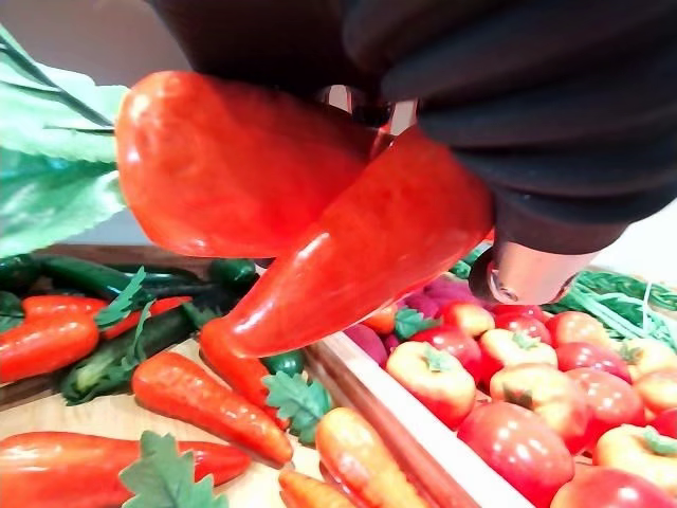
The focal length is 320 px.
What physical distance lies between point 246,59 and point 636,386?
426mm

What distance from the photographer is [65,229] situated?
84 millimetres

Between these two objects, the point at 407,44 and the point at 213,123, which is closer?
the point at 407,44

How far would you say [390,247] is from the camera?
87 millimetres

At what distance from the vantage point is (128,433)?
0.755 ft

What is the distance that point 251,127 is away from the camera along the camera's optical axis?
79 millimetres

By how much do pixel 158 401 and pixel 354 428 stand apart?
0.500 ft

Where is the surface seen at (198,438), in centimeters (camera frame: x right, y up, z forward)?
(-10.9, -12.8, 23.6)

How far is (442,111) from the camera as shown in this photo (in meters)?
0.063

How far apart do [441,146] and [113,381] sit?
1.010 feet

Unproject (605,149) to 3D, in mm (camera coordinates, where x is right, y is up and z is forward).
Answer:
(42, 18, 51)

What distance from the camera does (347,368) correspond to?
0.844 feet

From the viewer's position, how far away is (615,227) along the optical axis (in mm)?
65

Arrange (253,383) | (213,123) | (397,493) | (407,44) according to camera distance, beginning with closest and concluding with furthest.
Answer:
(407,44) → (213,123) → (397,493) → (253,383)

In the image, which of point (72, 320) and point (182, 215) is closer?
point (182, 215)

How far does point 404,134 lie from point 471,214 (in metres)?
0.029

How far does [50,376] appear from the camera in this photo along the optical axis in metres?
0.261

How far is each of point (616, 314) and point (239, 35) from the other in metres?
0.608

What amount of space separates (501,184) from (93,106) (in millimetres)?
115

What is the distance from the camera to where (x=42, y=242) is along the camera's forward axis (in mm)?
87

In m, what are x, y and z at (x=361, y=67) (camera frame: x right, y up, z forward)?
(0.003, 0.038, 0.062)

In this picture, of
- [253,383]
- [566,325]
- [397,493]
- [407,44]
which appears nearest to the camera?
[407,44]

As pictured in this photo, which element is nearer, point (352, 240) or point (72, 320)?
point (352, 240)
